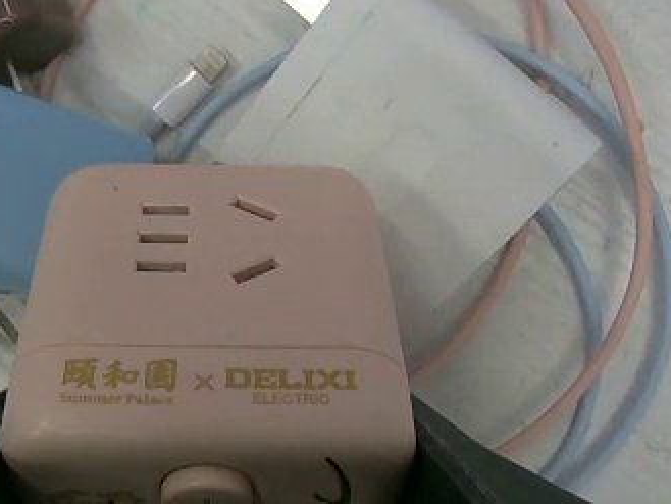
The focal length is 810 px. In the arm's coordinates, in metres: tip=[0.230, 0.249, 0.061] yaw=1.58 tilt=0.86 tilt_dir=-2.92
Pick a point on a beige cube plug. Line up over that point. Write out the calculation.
Beige cube plug: pixel (209, 429)
Going straight down, the gripper lands at: (210, 401)
Gap right in the image: about 0.011 m
Gap up in the image: about 0.004 m
Image right, in the arm's axes = (cos(yaw), sin(yaw)) = (cos(1.58), sin(1.58)) = (-0.009, 1.000)
Image up, in the arm's axes = (-sin(yaw), cos(yaw)) = (-1.000, -0.009)
Move = gap right * image right + gap up * image up = 0.011 * (-0.009, 1.000) + 0.004 * (-1.000, -0.009) = (-0.004, 0.011) m
New position = tip + move = (0.230, 0.249) + (-0.004, 0.011) = (0.226, 0.260) m
Distance to move = sqrt((-0.004)^2 + 0.011^2) = 0.012 m
Lined up to begin with (within 0.02 m)? 0.012 < 0.02, so yes
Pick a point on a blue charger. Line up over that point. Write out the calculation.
Blue charger: pixel (13, 143)
Going straight down, the gripper lands at: (210, 401)
Gap right in the image: about -0.046 m
Gap up in the image: about 0.051 m
Image right, in the arm's axes = (cos(yaw), sin(yaw)) = (cos(1.58), sin(1.58)) = (-0.009, 1.000)
Image up, in the arm's axes = (-sin(yaw), cos(yaw)) = (-1.000, -0.009)
Move = gap right * image right + gap up * image up = -0.046 * (-0.009, 1.000) + 0.051 * (-1.000, -0.009) = (-0.051, -0.046) m
New position = tip + move = (0.230, 0.249) + (-0.051, -0.046) = (0.179, 0.203) m
Distance to move = sqrt((-0.051)^2 + (-0.046)^2) = 0.069 m
Lined up to begin with (within 0.02 m)? 0.069 >= 0.02, so no
